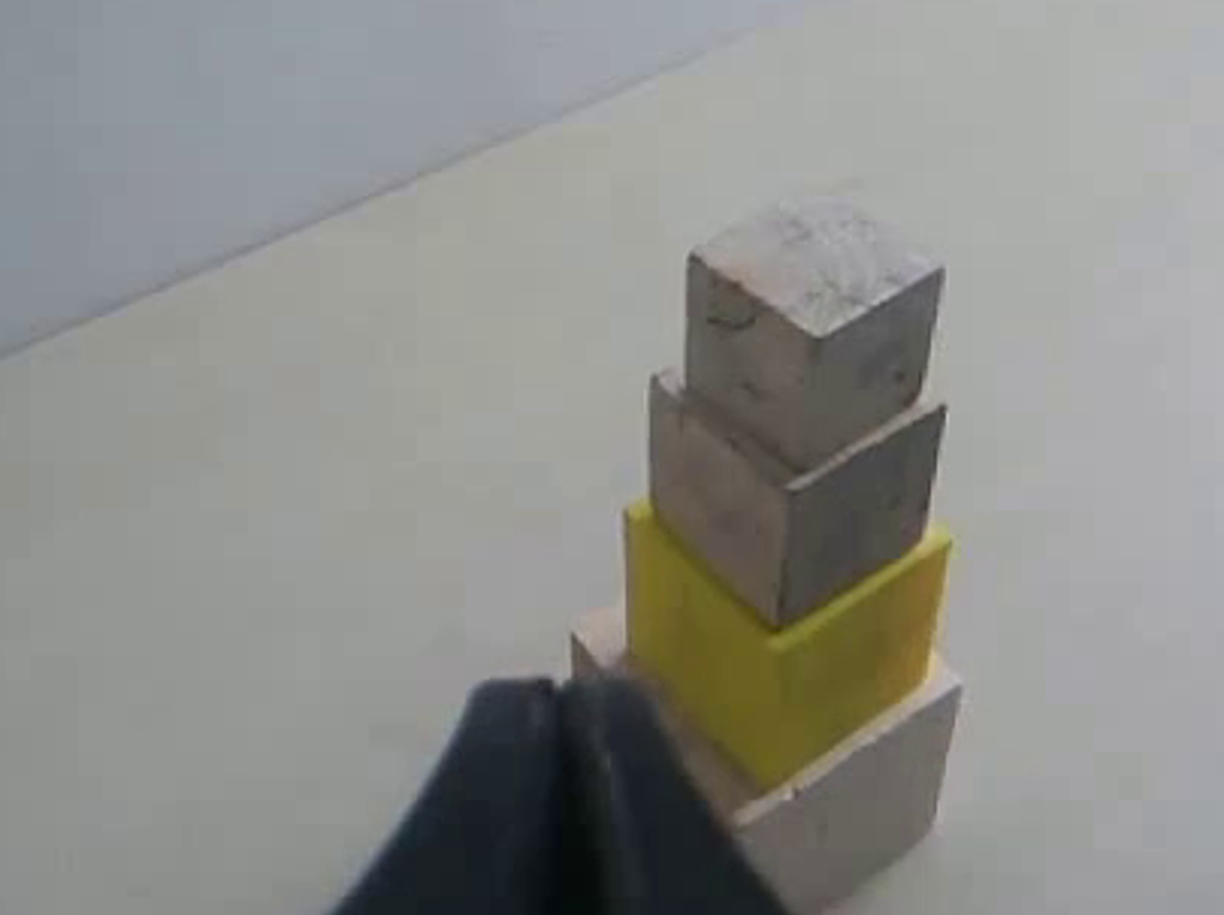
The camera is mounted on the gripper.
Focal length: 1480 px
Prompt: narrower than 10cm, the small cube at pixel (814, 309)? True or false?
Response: True

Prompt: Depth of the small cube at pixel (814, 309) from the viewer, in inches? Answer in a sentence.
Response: The distance from the camera to the small cube at pixel (814, 309) is 11.9in.

